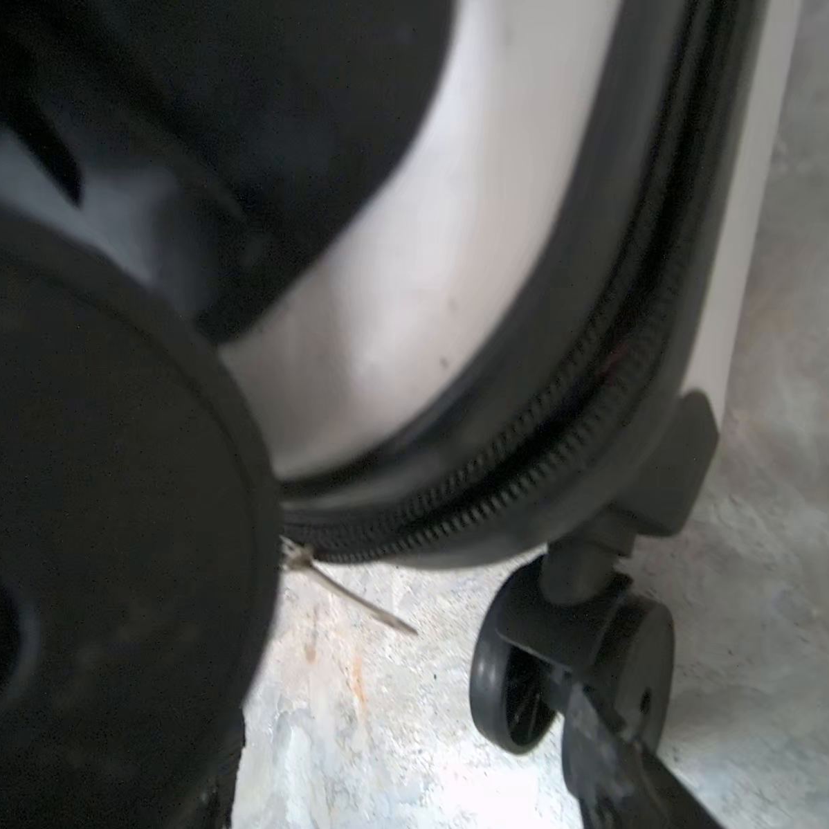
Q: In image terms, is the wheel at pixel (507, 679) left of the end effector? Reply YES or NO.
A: NO.
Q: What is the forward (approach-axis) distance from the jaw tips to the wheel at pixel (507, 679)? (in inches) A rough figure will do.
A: 1 inch.
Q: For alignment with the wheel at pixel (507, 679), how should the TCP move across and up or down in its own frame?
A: It's 1.3 inches right and 1.0 inches down in the gripper's frame.
